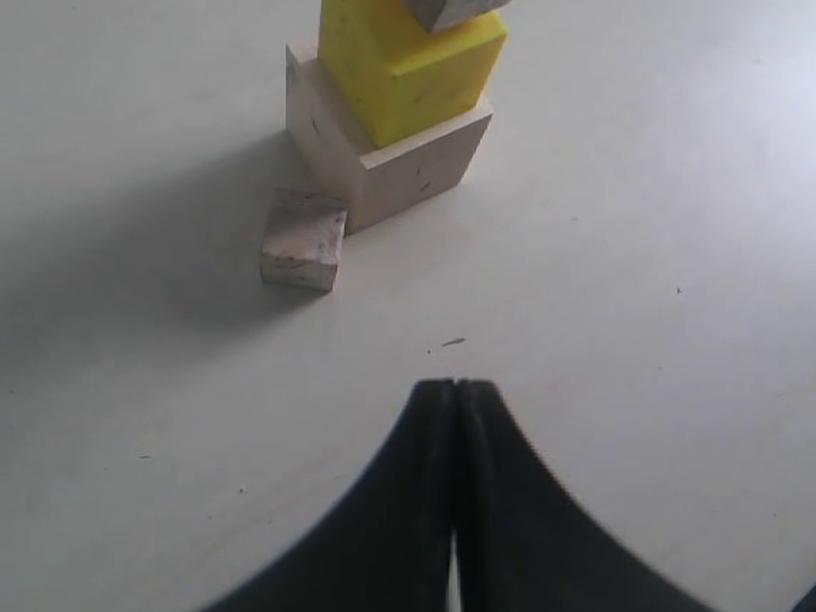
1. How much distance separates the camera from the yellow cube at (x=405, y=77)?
About 0.297 m.
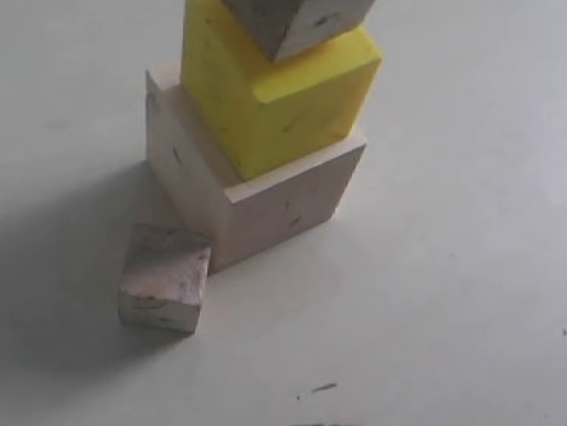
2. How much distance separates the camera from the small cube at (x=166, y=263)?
About 0.362 m.
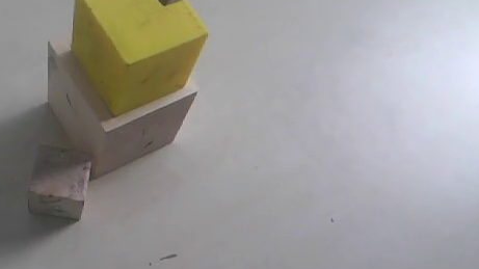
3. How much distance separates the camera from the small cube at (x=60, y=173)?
About 0.361 m.
